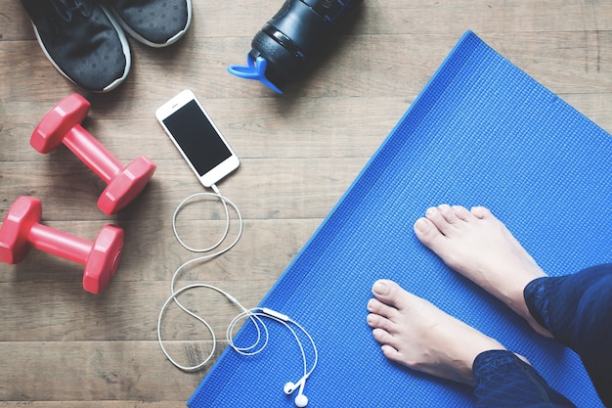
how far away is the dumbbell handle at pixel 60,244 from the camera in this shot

40.4 inches

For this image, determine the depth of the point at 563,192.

41.7 inches

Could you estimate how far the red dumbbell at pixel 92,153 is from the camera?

40.5 inches

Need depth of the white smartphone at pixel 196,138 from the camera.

42.2 inches

